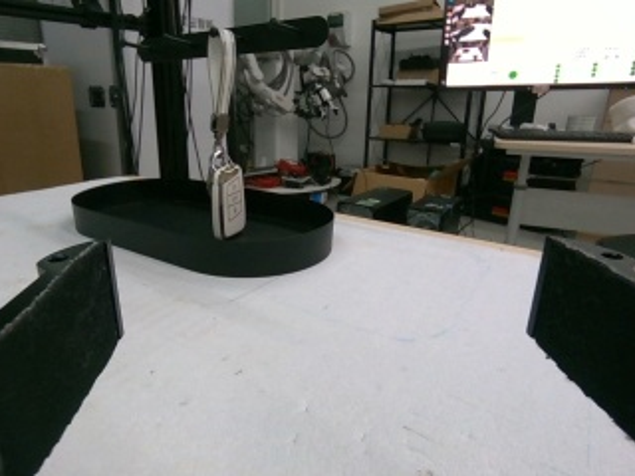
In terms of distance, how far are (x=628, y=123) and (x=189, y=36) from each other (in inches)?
61.13

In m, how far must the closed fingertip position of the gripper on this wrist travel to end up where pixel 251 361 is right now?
0.134

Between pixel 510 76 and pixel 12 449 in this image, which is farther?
pixel 510 76

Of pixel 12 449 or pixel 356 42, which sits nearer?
pixel 12 449

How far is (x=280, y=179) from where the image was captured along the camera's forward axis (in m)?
3.292

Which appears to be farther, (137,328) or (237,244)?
(237,244)

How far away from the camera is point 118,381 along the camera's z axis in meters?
0.205

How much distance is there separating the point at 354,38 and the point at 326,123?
2.251 ft

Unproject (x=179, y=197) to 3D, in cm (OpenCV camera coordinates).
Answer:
(-17.4, -5.1, 53.0)

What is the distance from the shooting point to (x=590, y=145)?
1.269 meters

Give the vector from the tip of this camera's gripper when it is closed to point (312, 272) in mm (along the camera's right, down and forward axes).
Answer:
(-3, 21, 231)

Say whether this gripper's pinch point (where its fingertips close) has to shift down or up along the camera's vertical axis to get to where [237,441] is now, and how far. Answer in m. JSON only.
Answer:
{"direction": "down", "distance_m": 0.078}

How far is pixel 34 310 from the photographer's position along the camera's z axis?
6.1cm

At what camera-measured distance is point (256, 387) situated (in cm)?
20.8

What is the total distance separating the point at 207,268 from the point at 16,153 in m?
1.828

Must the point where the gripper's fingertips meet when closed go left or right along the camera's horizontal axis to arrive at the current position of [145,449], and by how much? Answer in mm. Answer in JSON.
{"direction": "left", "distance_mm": 67}

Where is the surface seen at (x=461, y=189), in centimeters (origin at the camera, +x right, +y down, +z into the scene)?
(92.1, -31.5, 288.1)

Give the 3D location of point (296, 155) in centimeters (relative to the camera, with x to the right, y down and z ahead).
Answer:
(-17.5, -67.3, 352.2)

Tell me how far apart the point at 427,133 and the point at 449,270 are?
284.0cm

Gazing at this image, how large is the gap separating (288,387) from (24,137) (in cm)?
198.1

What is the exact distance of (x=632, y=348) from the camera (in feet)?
0.237

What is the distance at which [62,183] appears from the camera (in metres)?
1.883

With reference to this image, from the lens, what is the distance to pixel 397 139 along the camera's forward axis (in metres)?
3.202

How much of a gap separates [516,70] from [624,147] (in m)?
0.509

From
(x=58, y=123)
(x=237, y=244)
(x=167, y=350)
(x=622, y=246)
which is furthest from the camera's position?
(x=58, y=123)

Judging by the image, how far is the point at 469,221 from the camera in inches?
109.15

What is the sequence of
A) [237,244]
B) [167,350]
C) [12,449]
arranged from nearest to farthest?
[12,449] < [167,350] < [237,244]
